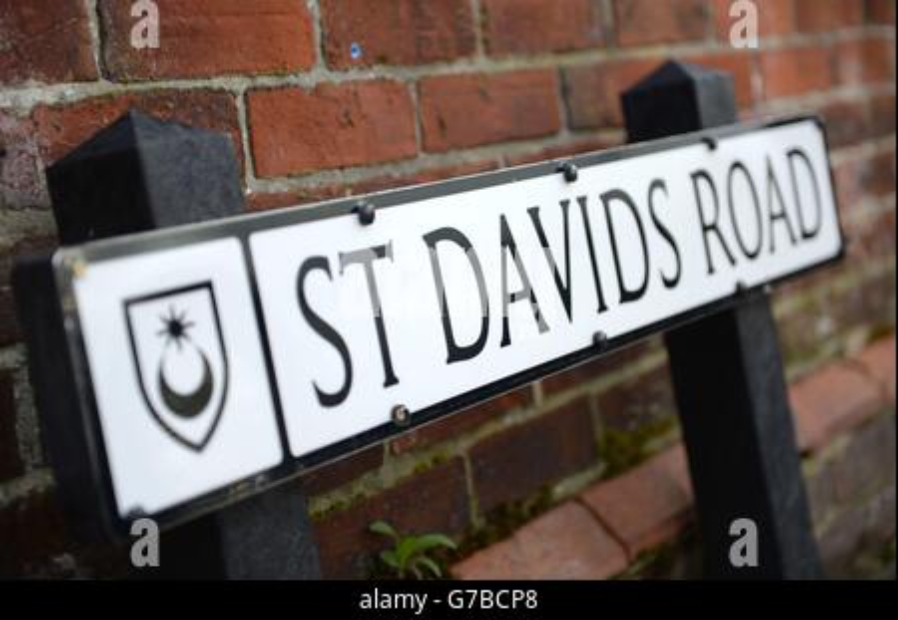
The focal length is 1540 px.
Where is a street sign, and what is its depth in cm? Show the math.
Position in the image: (412, 304)
Edges: (82, 399), (831, 184)
Span in pixels = √((831 - 82)² + (399 - 184)²) = 779 px
Real span ≈ 60.0 cm
Depth = focal length · real span / span in pixels = 1540 · 60.0 / 779 = 118.6 cm
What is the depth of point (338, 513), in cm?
145.7
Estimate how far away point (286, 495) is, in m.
1.145
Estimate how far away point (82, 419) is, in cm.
101.0
